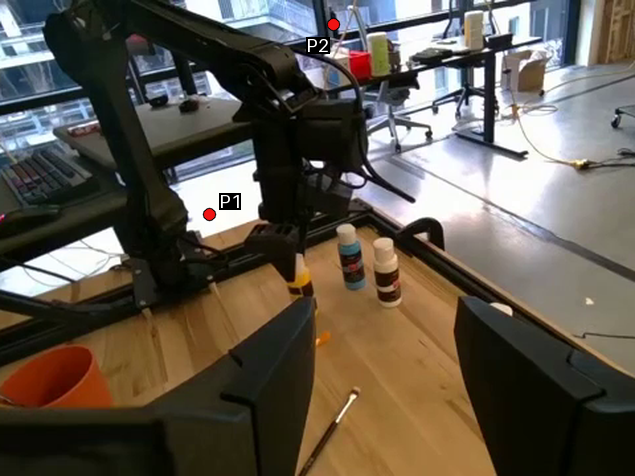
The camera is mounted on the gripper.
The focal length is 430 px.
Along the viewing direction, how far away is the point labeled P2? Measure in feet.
11.6
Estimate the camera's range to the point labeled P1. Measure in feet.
9.9
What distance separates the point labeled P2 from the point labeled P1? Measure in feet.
6.3
